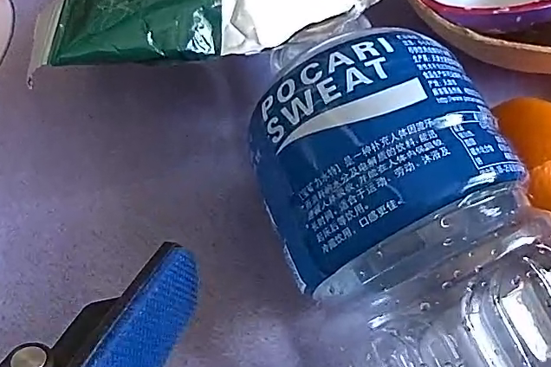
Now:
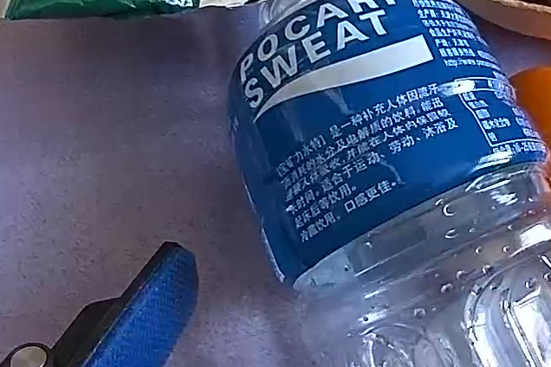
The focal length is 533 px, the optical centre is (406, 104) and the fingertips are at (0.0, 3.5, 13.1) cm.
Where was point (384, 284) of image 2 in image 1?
[389, 290]
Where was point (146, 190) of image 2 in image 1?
[172, 216]
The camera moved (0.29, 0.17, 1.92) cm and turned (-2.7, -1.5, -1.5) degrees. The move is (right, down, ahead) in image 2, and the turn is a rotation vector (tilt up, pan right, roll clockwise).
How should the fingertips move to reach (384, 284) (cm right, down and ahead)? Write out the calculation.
Same point in image 1: (389, 290)
Lens distortion: small
With the camera's turn undone = (389, 290) rotated by (2.7, 1.5, 1.5) degrees = (399, 262)
Parallax in y = 262 - 284 = -22 px
Pixels from centre = 262 - 104 = 158 px
Depth = (focal length * move down - pixels from centre * move ahead) / parallax = (533 * 0.17 - 158 * 1.92) / (-22) = (90.61 - 303.36) / (-22) = -212.75 / (-22) = 9.7 cm
Right of the camera = (x - centre x) * depth / focal length = (384 - 406) * 9.7 / 533 = -0.4 cm
Down from the camera = (y - centre y) * depth / focal length = (284 - 104) * 9.7 / 533 = 3.3 cm
Offset = (right, down, depth) - fingertips = (-0.4, 3.3, 9.7) - (0.0, 3.5, 13.1) = (-0.4, -0.2, -3.4) cm
If I closed now, would that point be between the fingertips? maybe
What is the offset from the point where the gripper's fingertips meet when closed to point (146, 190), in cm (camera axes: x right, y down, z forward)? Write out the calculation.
Same point in image 1: (172, 216)
Lens distortion: large, but it mostly cancels out here
With the camera's turn undone = (172, 216) rotated by (2.7, 1.5, 1.5) degrees = (188, 183)
Parallax in x = 188 - 146 = 42 px
Pixels from centre = 188 - 406 = -218 px
Depth = (focal length * move right - pixels from centre * move ahead) / parallax = (533 * 0.29 - (-218) * 1.92) / 42 = (154.57 - (-418.56)) / 42 = 573.13 / 42 = 13.6 cm
Right of the camera ≈ -7.3 cm
Down from the camera ≈ 2.5 cm
Offset = (right, down, depth) - fingertips = (-7.3, 2.5, 13.6) - (0.0, 3.5, 13.1) = (-7.3, -1.0, 0.5) cm
If I closed now, would that point be between the fingertips? no
